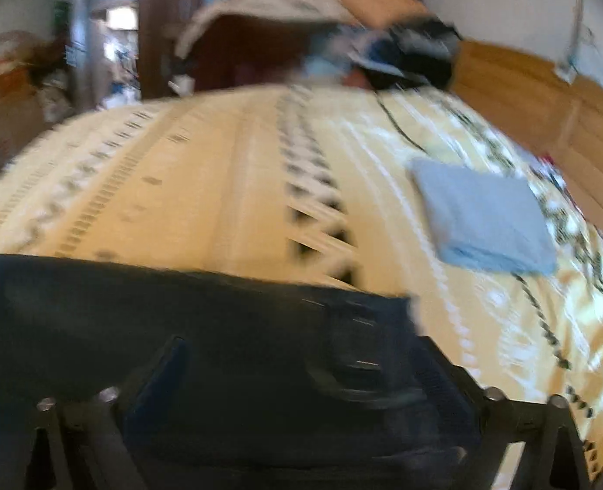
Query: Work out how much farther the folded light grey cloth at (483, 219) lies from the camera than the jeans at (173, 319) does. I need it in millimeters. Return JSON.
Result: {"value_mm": 136}
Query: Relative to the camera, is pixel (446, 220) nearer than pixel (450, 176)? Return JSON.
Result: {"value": true}
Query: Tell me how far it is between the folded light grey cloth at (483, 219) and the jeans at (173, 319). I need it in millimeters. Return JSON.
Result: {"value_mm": 491}
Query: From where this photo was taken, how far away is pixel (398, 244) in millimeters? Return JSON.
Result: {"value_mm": 386}
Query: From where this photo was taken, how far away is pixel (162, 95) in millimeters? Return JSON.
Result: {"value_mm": 1372}
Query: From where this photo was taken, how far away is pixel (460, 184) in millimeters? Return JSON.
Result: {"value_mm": 461}
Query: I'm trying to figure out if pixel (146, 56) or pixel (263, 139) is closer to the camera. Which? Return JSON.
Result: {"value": "pixel (263, 139)"}
